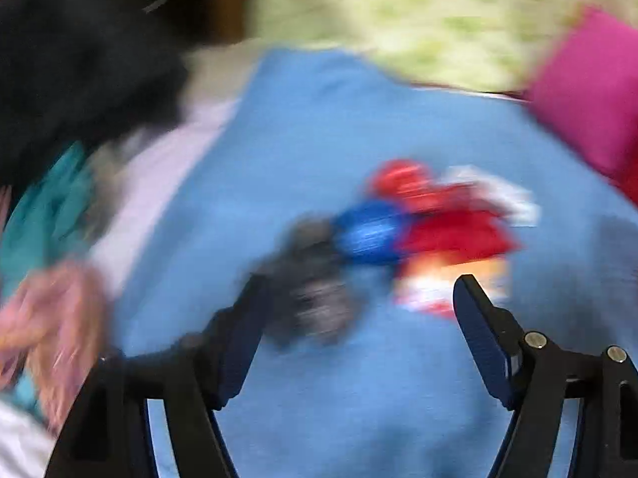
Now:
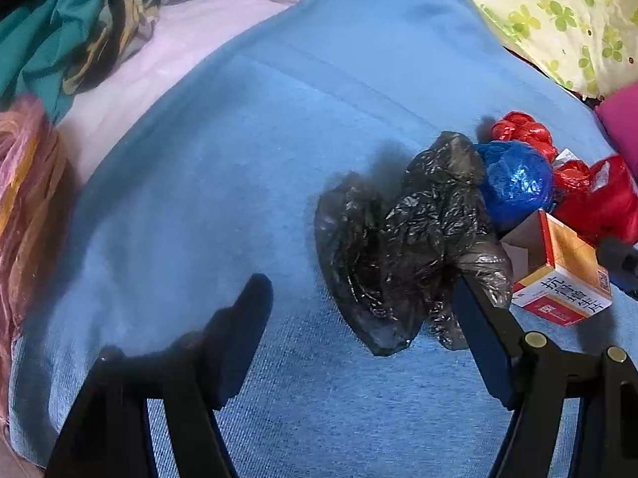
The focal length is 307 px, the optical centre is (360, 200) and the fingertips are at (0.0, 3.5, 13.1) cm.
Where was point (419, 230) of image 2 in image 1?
[294, 296]
